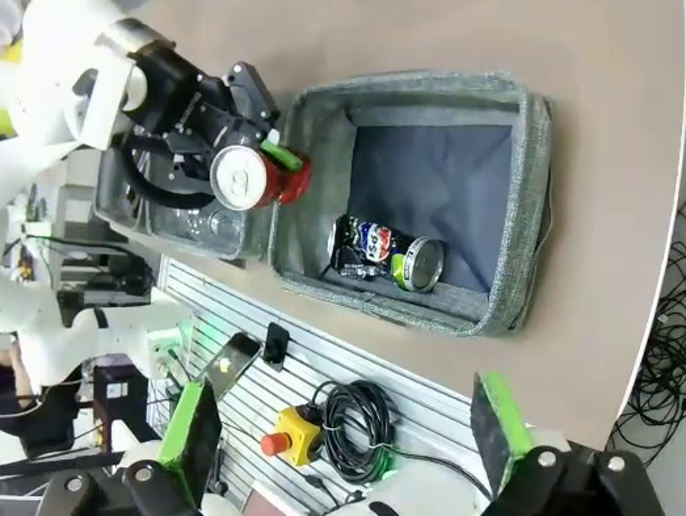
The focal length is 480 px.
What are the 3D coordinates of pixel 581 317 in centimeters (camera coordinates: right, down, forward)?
(21.1, 5.1, 38.3)

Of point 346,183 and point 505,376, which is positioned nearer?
point 505,376

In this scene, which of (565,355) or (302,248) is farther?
(302,248)

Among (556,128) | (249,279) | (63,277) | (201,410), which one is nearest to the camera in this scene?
(201,410)

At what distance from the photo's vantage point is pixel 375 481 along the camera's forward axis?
0.668 metres

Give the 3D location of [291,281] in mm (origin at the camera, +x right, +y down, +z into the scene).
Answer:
(-57, 26, 525)

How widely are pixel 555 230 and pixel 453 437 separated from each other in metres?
0.348

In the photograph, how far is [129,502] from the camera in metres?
0.086

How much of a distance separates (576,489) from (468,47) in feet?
1.563

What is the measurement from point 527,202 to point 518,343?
0.142 meters

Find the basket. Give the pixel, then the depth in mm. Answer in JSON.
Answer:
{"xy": [516, 214], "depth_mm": 355}

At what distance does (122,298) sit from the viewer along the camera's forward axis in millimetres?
2425

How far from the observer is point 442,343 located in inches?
19.14

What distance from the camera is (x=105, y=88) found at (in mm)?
328

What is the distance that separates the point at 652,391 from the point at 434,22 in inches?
36.29

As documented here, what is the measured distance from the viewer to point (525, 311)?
0.406m

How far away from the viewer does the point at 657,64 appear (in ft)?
1.086

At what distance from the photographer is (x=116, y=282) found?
243.9cm
